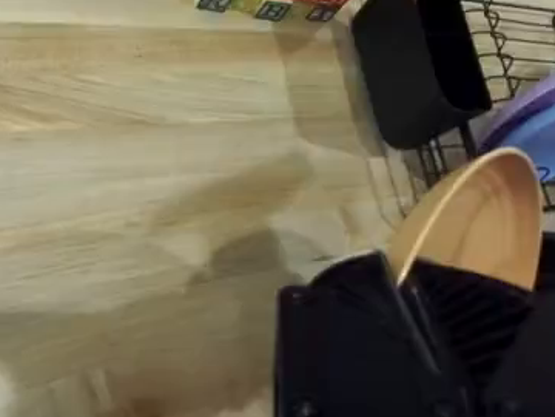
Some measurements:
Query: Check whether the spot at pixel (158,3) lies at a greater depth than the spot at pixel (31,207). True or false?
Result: True.
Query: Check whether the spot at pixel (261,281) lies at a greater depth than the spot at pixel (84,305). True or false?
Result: True.
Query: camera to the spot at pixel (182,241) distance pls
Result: About 45.3 centimetres from the camera.
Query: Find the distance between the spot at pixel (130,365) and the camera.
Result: Somewhere near 40.7 centimetres.
